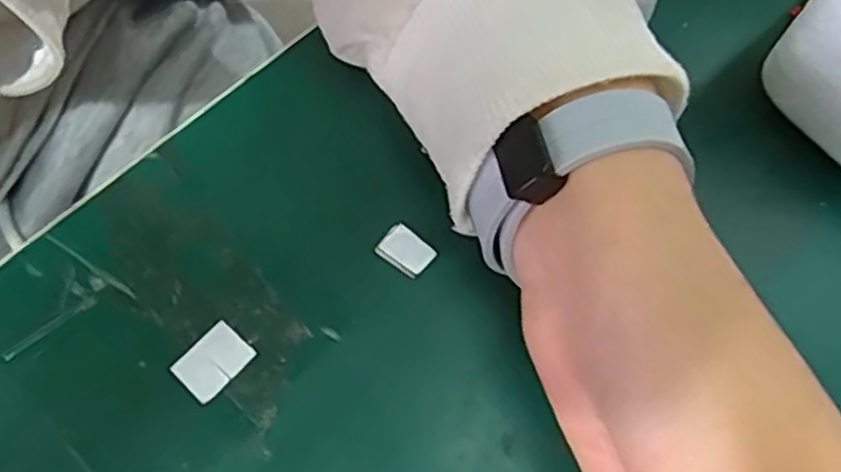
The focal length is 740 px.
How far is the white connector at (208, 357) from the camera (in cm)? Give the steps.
Edges: (186, 388), (241, 336)
Physical size ≈ 2.1 cm
Size in pixels = sqrt((241 - 186)^2 + (388 - 336)^2) = 76 px
Depth = focal length * physical size / size in pixels = 740 * 2.1 / 76 = 20.4 cm
